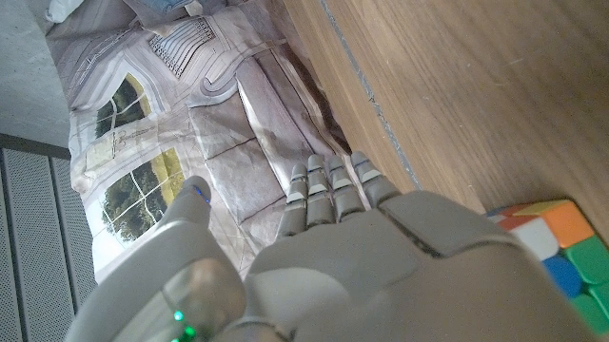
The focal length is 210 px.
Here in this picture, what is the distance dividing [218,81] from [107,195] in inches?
16.45

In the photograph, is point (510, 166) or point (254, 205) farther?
point (254, 205)

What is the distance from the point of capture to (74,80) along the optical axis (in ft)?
2.38

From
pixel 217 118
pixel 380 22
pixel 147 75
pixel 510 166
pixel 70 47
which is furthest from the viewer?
pixel 70 47

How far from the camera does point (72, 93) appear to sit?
0.73 meters

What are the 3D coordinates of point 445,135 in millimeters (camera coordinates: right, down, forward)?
(132, -34, 193)

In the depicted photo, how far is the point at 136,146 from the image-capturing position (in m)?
0.59

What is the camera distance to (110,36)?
2.338 ft

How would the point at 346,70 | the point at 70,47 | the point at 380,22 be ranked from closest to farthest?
the point at 380,22 < the point at 346,70 < the point at 70,47

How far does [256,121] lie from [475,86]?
21.06 inches

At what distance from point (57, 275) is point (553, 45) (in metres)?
1.69

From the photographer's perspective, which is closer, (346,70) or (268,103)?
(346,70)

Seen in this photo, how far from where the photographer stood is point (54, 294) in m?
1.01

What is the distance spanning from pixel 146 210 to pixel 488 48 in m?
0.69

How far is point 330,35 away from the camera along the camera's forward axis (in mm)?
381

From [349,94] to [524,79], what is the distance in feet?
1.00

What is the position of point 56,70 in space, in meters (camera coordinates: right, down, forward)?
(-0.868, -0.345, 0.762)

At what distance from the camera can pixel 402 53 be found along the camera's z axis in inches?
8.10

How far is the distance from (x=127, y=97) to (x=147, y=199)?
0.38 m

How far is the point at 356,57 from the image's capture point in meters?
0.31

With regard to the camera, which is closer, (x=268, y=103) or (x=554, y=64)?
(x=554, y=64)

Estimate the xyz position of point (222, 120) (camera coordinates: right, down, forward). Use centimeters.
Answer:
(-22.6, -14.9, 62.0)

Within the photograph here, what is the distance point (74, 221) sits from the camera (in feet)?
3.88
